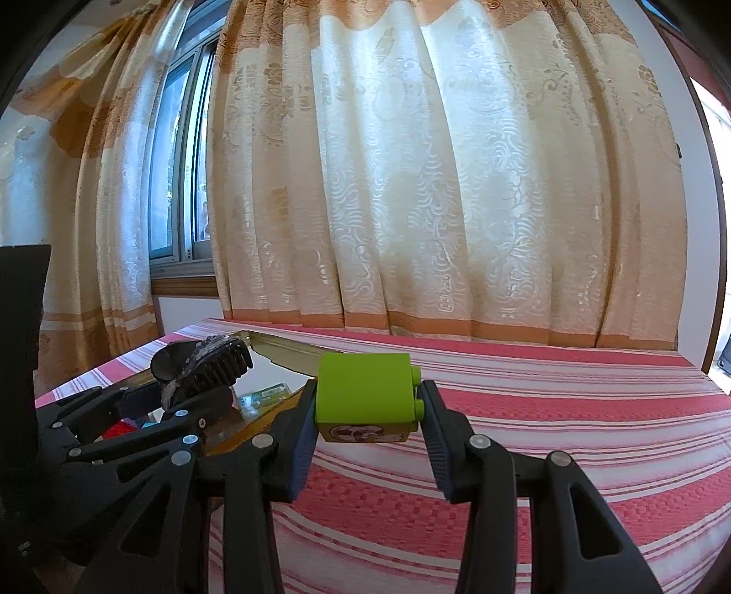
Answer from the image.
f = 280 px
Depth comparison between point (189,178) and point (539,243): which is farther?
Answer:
point (189,178)
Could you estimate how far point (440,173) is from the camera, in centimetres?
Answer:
40.1
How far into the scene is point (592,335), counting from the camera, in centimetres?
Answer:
40.7
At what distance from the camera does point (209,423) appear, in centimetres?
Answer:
12.4
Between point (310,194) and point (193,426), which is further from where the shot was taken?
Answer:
point (310,194)
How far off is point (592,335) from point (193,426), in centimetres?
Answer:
58.9
